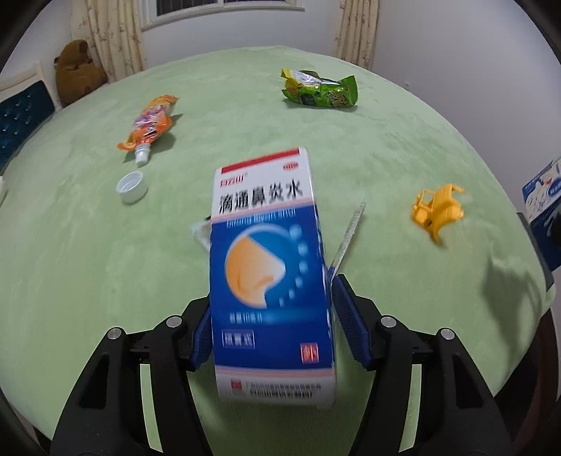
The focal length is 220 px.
Quick one: depth of the white cap at (132,187), in centimetres?
17.1 cm
Quick one: depth of the green snack bag at (319,92), in centimetres?
29.1 cm
Quick one: depth of the orange drink pouch at (150,122), in centimetres?
22.8 cm
